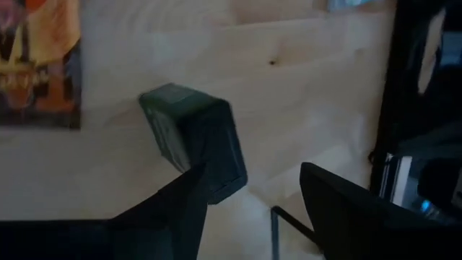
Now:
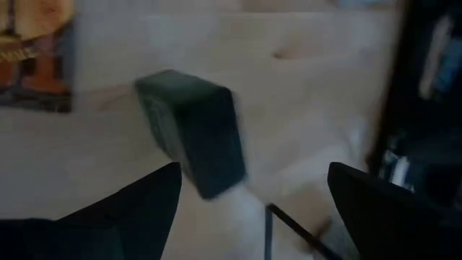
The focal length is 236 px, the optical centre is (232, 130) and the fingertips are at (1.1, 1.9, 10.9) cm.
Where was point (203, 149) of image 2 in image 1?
[205, 158]
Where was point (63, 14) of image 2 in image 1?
[71, 39]
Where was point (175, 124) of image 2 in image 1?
[178, 135]
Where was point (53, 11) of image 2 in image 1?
[62, 37]
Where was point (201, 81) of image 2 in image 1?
[199, 93]
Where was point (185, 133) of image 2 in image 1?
[187, 143]
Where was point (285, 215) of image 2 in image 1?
[291, 217]
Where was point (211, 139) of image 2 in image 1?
[211, 148]
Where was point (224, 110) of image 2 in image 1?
[223, 120]
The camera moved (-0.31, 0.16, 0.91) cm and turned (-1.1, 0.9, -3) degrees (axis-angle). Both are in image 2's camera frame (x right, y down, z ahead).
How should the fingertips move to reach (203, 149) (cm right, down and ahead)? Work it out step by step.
In image 1: (205, 158)
Lens distortion: small
Corrected for the turn = (205, 158) rotated by (1.1, -0.9, 3) degrees = (200, 152)
Parallax in x = 200 − 203 = -3 px, too small to triangulate
Estimated depth ≈ 11.9 cm
Right of the camera = (x − centre x) × depth ÷ focal length = (203 − 232) × 11.9 ÷ 236 = -1.5 cm
Down from the camera = (y − centre y) × depth ÷ focal length = (149 − 130) × 11.9 ÷ 236 = 1.0 cm
Offset = (right, down, depth) − fingertips = (-1.5, 1.0, 11.9) − (1.1, 1.9, 10.9) = (-2.6, -0.9, 1.0) cm
Is that point where the fingertips would close? maybe
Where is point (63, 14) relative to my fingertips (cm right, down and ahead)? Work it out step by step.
In image 1: (71, 39)
Lens distortion: small
Corrected for the turn = (71, 39) rotated by (1.1, -0.9, 3) degrees = (69, 24)
Parallax in y = 24 − 14 = 10 px
Pixels from centre = 24 − 130 = -106 px
Depth = (focal length × move down − pixels from centre × move ahead) ÷ parallax = (236 × 0.16 − (-106) × 0.91) ÷ 10 = (37.76 − (-96.46)) ÷ 10 = 134.22 ÷ 10 = 13.4 cm
Right of the camera ≈ -9.7 cm
Down from the camera ≈ -6.7 cm
Offset = (right, down, depth) − fingertips = (-9.7, -6.7, 13.4) − (1.1, 1.9, 10.9) = (-10.8, -8.6, 2.5) cm
Is that point where the fingertips would close? no
